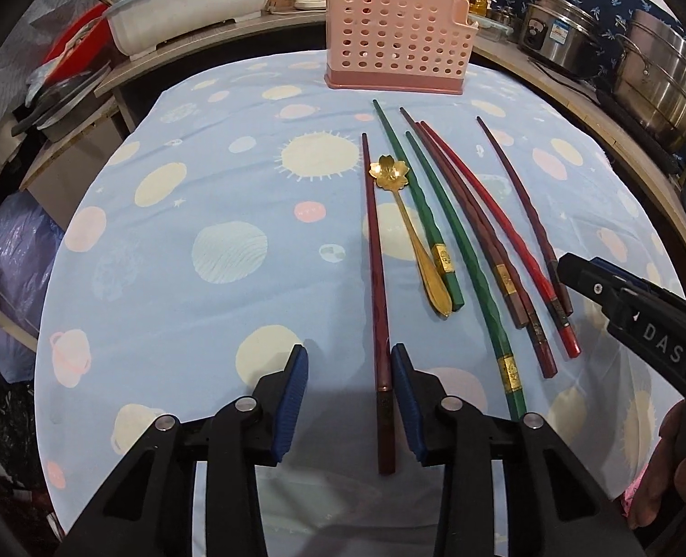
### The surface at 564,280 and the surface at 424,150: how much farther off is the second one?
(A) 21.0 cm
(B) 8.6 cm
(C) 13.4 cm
B

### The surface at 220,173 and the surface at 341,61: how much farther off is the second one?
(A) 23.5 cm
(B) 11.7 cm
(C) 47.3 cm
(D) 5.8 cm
D

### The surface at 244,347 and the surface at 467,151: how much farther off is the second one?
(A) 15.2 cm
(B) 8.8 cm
B

